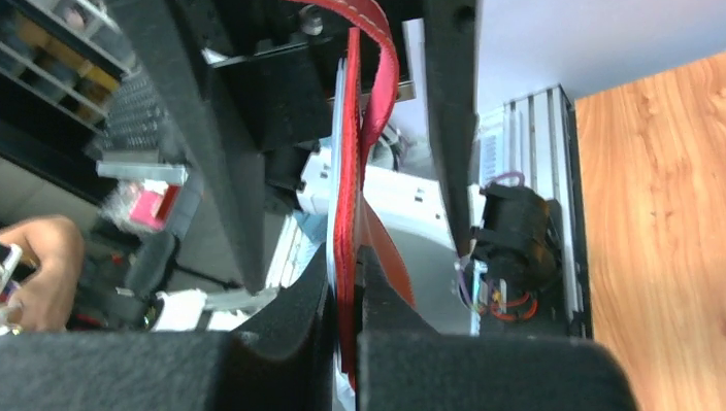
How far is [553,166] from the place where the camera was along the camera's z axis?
60.5cm

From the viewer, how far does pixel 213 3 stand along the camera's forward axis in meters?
0.16

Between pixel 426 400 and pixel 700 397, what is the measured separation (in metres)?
0.48

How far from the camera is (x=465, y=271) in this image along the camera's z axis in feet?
1.99

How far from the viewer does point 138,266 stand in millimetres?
1960

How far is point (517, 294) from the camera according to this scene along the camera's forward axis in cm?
53.0

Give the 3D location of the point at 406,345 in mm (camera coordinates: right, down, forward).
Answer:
(3, 11, 34)

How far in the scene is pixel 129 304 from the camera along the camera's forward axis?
36.13 inches

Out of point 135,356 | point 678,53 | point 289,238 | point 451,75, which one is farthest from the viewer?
point 289,238

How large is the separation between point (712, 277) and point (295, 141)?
0.44 metres

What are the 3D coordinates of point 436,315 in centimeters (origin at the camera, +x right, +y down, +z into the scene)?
(10.0, 14.9, 60.0)

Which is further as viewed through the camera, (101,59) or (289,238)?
(101,59)

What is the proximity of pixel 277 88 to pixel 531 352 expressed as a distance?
172mm

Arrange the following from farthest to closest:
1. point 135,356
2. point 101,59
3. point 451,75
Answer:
point 101,59 → point 451,75 → point 135,356

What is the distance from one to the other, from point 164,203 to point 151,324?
2.72m

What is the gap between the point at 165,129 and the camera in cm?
53.5

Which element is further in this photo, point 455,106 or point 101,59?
point 101,59

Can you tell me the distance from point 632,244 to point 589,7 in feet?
1.01

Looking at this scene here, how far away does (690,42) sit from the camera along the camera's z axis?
22.29 inches

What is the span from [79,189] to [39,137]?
22.00 inches

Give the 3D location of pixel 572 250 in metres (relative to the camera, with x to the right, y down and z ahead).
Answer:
(0.250, 0.054, 0.524)

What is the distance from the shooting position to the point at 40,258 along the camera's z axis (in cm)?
89.2

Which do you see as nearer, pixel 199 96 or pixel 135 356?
pixel 135 356
